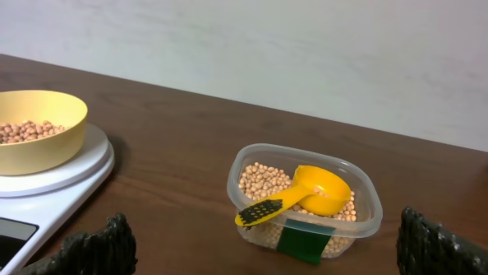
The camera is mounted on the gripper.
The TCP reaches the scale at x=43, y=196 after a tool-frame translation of 0.219 m to the left, 0.084 m down and 0.147 m forward.
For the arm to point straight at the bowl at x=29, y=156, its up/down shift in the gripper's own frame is 0.040 m down.
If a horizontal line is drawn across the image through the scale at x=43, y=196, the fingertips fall below it.
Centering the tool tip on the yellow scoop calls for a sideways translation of 0.065 m to the right.
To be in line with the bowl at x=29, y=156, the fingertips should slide 0.216 m to the left.
